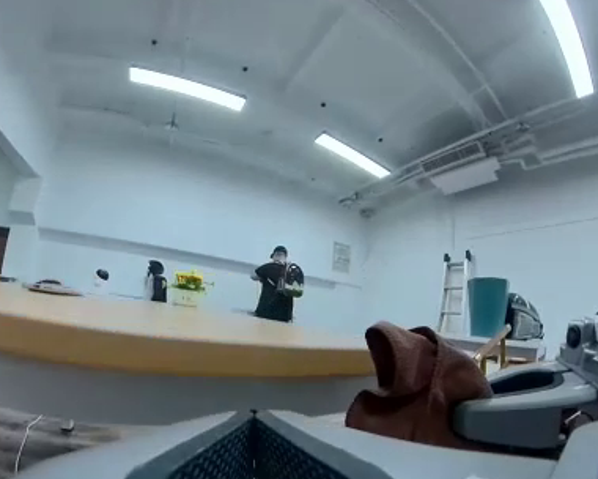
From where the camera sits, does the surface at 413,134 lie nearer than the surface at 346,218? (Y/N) Y
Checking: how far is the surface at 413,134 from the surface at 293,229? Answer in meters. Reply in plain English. Around 2.33 m.
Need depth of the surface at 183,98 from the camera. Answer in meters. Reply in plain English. Its depth is about 2.71 m.
